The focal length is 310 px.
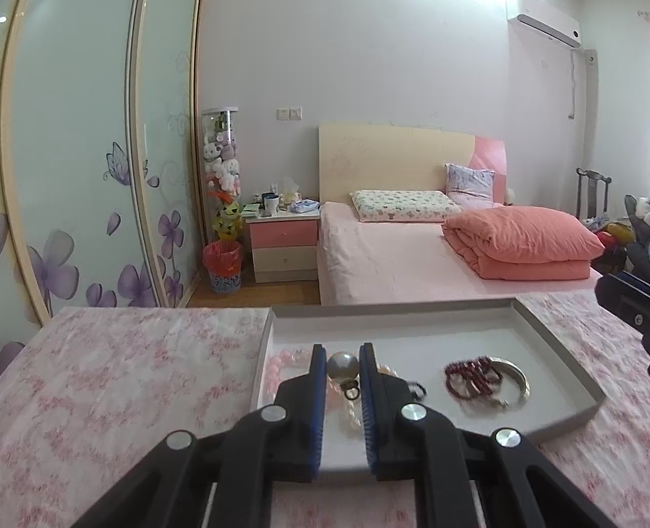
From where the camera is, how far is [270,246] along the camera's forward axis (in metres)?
2.006

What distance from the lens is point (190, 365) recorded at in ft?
1.026

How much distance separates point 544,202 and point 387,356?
2.965 m

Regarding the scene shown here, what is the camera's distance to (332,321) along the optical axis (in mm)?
366

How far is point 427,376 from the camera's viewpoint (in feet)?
0.965

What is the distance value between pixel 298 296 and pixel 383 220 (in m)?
0.700

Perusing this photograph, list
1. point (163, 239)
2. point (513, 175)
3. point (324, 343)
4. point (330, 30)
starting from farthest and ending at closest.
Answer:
point (513, 175), point (330, 30), point (163, 239), point (324, 343)

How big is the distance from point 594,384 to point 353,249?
125.6 cm

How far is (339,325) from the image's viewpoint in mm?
366

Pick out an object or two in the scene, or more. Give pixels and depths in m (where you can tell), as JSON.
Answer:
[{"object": "dark red bead string", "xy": [473, 378]}, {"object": "pink floral tablecloth", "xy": [143, 378], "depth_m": 0.286}, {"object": "pale pink bead bracelet", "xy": [280, 366]}, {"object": "silver metal bangle", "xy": [520, 378]}, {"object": "silver-grey pearl-like ball pendant", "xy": [343, 366], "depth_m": 0.121}, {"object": "pink bed", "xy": [395, 262], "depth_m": 1.318}]

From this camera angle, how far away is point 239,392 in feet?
0.919

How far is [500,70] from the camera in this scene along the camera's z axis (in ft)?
6.206

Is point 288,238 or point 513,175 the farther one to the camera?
point 513,175

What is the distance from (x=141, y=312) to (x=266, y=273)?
1.677 m

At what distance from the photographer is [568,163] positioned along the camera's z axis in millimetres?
2225

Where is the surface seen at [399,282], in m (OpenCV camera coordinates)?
(0.283, 0.068, 1.159)

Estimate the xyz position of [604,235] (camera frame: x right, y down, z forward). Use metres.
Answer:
(2.041, -0.246, 1.569)

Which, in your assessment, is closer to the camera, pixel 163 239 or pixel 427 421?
pixel 427 421
